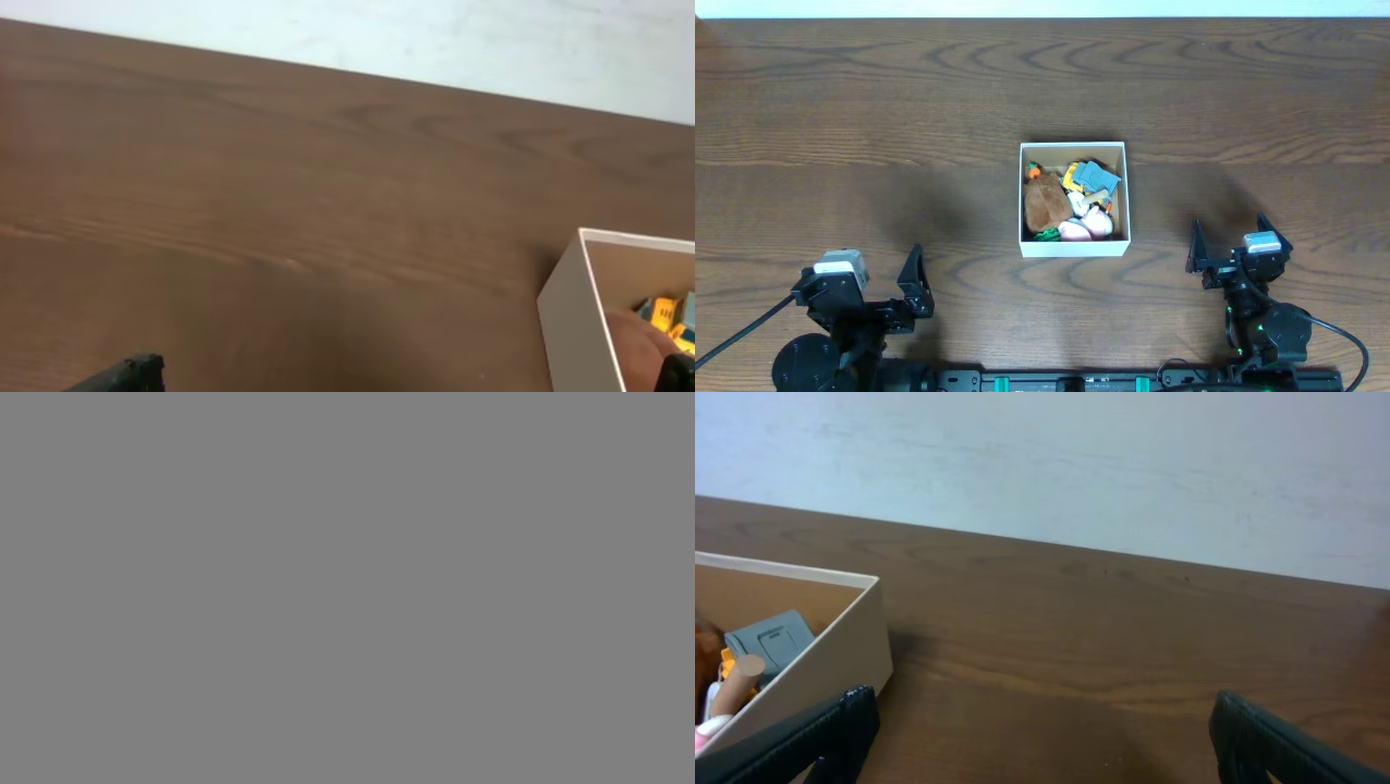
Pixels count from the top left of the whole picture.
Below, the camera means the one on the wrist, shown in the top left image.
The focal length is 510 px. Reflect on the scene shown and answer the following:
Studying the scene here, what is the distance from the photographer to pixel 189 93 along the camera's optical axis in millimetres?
644

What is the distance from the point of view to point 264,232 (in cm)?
49.5

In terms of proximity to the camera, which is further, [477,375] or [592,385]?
[477,375]

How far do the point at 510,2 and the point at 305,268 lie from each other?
1.357 ft

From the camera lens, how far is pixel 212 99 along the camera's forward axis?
2.099 ft

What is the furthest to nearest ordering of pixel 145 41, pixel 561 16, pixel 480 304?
pixel 145 41, pixel 561 16, pixel 480 304

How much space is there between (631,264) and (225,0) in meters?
0.56

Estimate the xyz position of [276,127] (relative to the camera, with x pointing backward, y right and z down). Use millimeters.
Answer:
(-611, -82, -81)

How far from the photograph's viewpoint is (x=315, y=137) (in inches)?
23.70

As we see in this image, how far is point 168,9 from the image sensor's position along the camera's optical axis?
27.09 inches

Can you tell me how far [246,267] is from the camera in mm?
464

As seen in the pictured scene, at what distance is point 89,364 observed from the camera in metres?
0.39

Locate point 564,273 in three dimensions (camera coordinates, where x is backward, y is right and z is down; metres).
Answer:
(-0.400, 0.178, 0.063)

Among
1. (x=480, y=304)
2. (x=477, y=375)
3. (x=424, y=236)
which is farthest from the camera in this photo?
(x=424, y=236)

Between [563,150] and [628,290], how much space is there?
0.792 feet

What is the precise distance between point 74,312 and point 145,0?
432mm

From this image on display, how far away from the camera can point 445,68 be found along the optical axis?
2.252 ft

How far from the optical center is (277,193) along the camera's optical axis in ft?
1.75

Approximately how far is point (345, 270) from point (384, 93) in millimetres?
296

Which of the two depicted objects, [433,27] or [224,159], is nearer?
[224,159]

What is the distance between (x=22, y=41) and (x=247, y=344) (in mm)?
541

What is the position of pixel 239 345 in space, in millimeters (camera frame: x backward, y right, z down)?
(-410, -83, 117)

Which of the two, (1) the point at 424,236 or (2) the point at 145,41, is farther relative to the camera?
(2) the point at 145,41
